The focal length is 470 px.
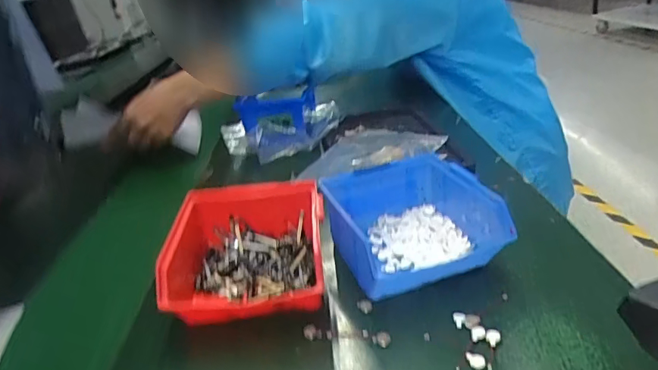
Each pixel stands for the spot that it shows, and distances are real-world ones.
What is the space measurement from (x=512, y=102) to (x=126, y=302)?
83.8 centimetres

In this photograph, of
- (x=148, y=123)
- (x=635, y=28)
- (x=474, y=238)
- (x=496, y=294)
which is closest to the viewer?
(x=496, y=294)

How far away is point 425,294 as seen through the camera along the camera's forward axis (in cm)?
37.7

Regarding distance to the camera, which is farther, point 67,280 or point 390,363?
point 67,280

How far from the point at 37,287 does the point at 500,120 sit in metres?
0.901

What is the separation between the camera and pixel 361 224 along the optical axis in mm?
464

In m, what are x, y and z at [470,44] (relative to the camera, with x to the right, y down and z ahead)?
(0.231, -0.230, 0.768)

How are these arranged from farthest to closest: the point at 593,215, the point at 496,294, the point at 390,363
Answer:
the point at 593,215 → the point at 496,294 → the point at 390,363

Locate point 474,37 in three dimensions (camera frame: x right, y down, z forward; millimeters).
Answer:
(239, -241, 769)

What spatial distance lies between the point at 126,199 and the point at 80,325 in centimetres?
29.1

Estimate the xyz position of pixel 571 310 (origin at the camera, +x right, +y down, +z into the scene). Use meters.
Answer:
(0.175, 0.091, 0.340)

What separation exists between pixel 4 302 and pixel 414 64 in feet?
2.790

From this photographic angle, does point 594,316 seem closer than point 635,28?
Yes

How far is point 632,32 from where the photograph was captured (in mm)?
2391

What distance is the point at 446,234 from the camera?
0.433 metres

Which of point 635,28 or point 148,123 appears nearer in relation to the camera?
point 148,123

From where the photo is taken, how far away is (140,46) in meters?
1.817

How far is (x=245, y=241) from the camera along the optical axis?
42.4cm

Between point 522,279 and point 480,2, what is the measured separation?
1.881ft

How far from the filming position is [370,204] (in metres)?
0.457

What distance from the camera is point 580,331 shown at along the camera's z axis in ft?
1.048

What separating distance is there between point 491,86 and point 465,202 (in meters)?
0.452

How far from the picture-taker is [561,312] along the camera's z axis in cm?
33.9
